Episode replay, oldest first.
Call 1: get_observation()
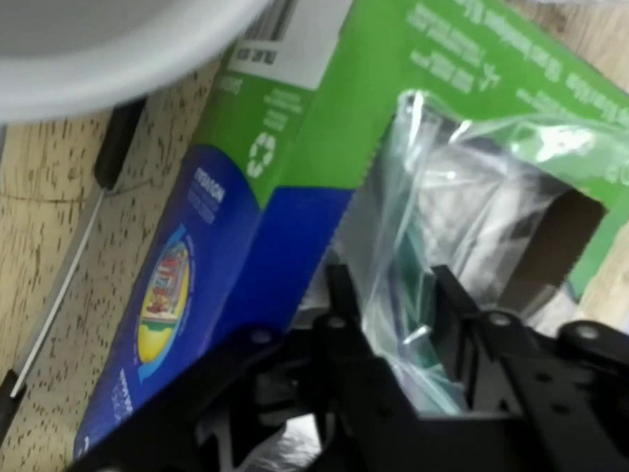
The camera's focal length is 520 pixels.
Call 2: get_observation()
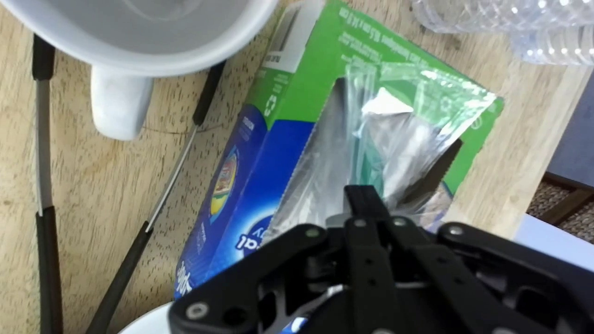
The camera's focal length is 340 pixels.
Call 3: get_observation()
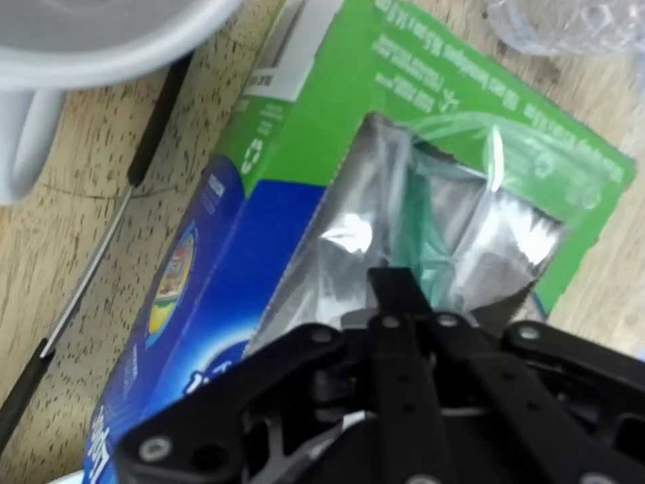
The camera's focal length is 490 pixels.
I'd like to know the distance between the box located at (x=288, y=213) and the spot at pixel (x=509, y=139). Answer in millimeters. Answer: 75 mm.
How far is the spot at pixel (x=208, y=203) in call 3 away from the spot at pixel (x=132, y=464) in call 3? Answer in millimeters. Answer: 104 mm.
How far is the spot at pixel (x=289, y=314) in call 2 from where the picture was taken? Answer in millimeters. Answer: 111 mm.
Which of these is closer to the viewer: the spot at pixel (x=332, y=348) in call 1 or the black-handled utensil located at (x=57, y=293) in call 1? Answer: The spot at pixel (x=332, y=348) in call 1.
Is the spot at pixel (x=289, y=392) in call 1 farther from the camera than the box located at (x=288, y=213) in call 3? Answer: No.
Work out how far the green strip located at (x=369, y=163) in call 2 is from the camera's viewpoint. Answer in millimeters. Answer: 181 mm.
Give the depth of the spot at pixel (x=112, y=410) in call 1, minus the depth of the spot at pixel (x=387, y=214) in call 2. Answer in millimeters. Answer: 31 mm.
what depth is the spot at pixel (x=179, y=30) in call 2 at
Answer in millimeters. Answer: 177 mm.
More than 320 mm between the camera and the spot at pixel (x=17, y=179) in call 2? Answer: No.
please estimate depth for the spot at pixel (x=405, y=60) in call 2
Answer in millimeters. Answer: 174 mm.
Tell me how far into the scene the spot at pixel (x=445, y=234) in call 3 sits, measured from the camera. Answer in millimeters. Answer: 164 mm.
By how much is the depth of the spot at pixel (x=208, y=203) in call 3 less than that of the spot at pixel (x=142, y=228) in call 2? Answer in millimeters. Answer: 61 mm.
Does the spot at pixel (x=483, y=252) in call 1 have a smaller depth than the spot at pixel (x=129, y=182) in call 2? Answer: Yes.
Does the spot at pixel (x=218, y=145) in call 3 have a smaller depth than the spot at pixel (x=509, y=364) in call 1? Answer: No.
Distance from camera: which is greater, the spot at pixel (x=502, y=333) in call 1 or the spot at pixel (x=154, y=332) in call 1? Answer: The spot at pixel (x=154, y=332) in call 1.
